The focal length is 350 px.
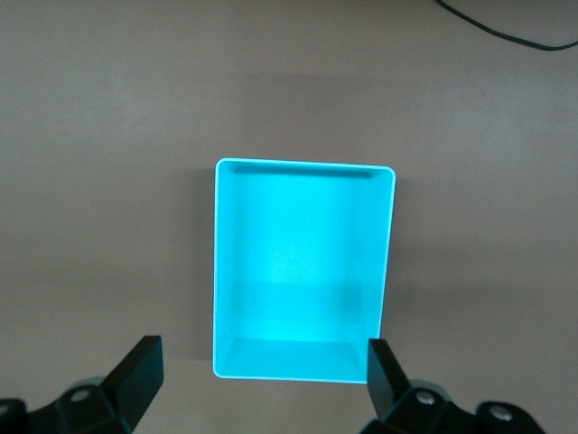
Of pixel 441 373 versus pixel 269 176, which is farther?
pixel 441 373

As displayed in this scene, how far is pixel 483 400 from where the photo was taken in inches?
22.97

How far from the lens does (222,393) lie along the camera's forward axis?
0.587 metres

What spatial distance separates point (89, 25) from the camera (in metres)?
0.491

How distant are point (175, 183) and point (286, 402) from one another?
407 mm

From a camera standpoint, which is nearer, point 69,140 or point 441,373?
point 69,140

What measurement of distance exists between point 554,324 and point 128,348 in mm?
697

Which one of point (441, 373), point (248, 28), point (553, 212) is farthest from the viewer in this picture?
point (441, 373)

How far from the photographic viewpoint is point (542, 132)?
1.685 ft

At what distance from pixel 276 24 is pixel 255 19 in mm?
31

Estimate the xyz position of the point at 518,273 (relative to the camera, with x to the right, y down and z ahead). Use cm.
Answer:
(36.1, 8.7, 54.9)

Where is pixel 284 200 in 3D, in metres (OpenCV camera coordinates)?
(-0.011, -0.027, 0.530)

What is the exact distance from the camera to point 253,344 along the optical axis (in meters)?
0.548

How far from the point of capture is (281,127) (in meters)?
0.514

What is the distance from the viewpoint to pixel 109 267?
548 mm

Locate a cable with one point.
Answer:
[501, 34]

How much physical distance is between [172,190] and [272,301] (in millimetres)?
232

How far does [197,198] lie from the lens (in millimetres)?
531
